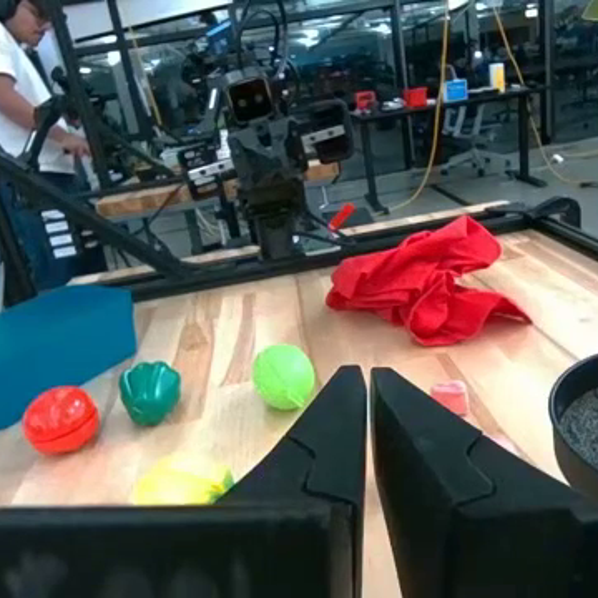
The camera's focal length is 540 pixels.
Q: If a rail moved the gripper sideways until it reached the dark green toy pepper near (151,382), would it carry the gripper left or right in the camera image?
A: Left.
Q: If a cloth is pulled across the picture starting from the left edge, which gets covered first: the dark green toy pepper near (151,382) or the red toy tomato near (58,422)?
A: The red toy tomato.
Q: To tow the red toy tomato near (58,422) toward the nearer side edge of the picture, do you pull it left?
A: Yes.
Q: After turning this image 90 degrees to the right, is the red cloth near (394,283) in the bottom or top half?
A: Bottom.
